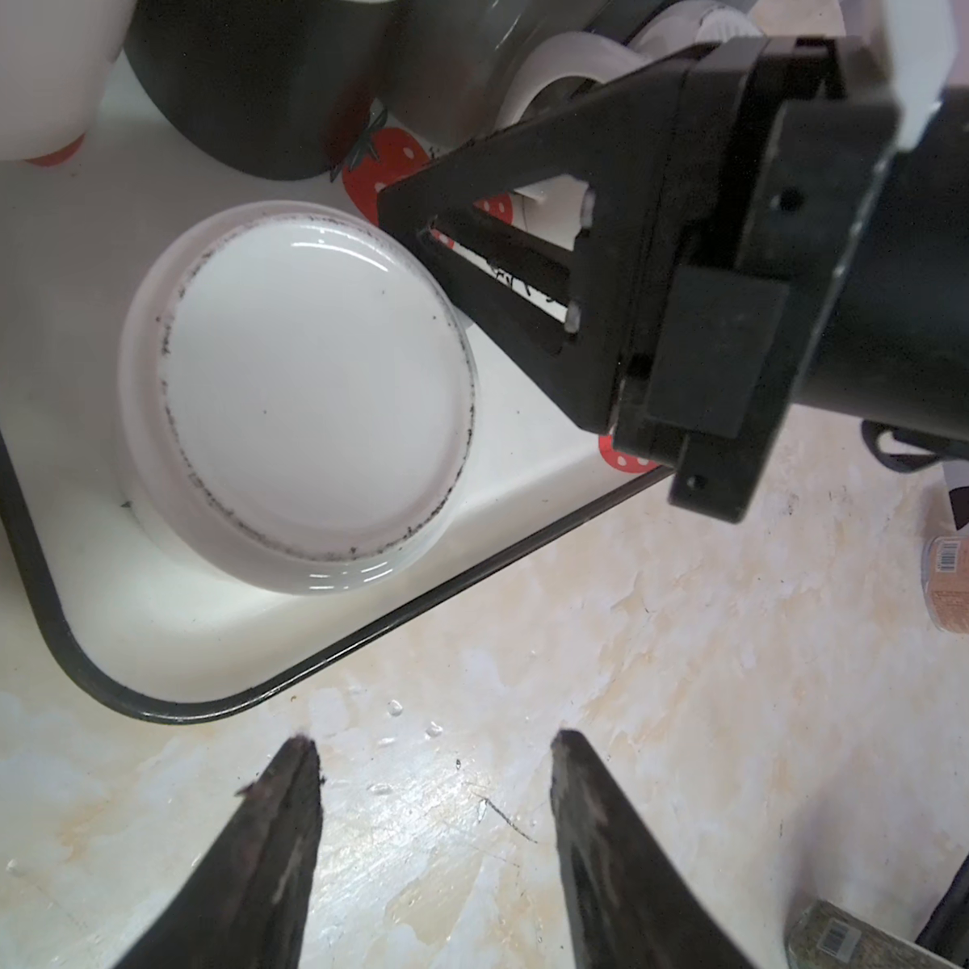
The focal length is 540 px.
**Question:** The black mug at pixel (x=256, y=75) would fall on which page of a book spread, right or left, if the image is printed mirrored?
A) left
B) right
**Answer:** B

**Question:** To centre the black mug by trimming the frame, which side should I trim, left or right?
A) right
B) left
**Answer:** A

